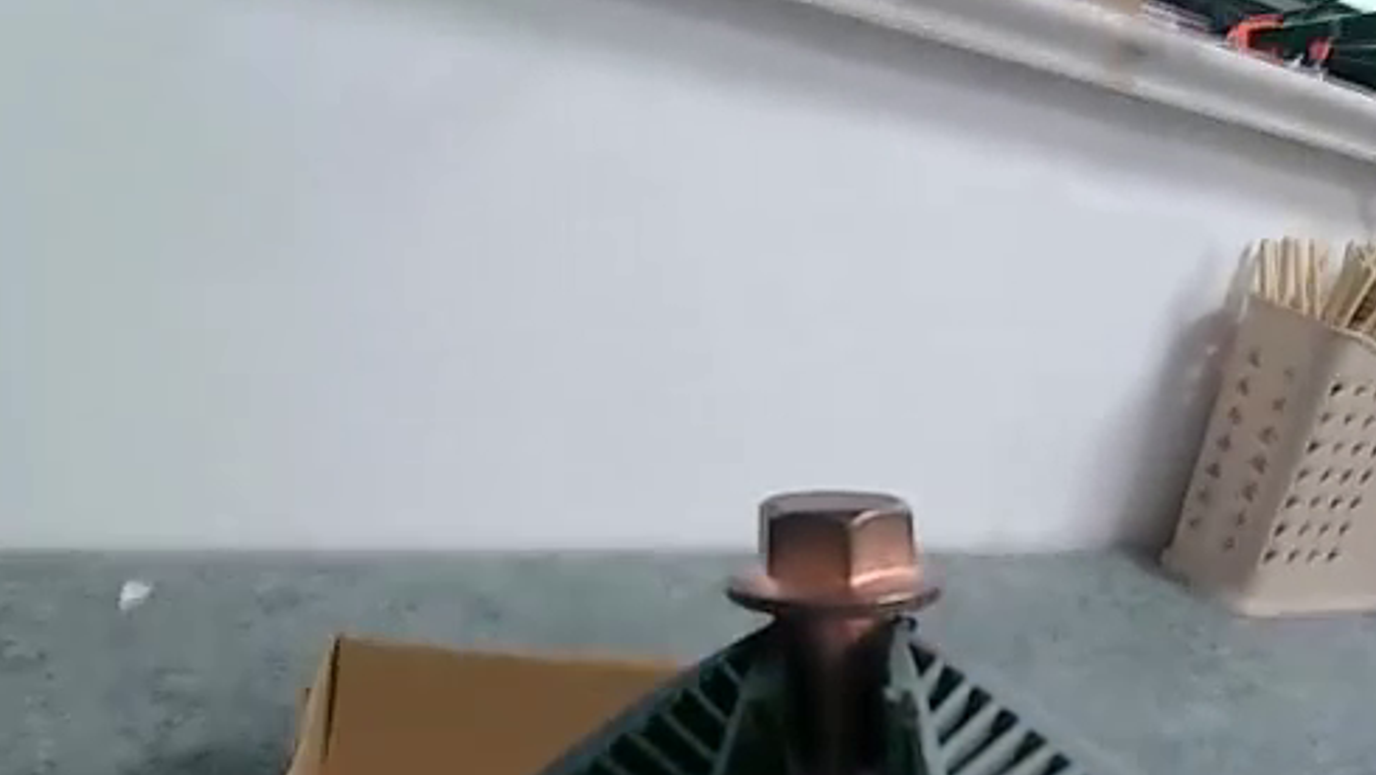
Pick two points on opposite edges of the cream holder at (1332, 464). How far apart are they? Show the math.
True size ≈ 14.7 cm
Opposite edges: (1287, 610), (1369, 342)
Apparent size = √((1369 − 1287)² + (610 − 342)²) = 280 px
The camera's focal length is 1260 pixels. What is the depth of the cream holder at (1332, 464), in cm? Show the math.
Depth = focal length × true size / apparent size = 1260 × 14.7 / 280 = 66.2 cm
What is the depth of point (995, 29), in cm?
50.0
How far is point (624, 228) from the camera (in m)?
0.477
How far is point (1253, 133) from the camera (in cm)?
61.4
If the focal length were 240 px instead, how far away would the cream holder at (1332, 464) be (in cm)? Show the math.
Depth = focal length × true size / apparent size = 240 × 14.7 / 280 = 12.6 cm
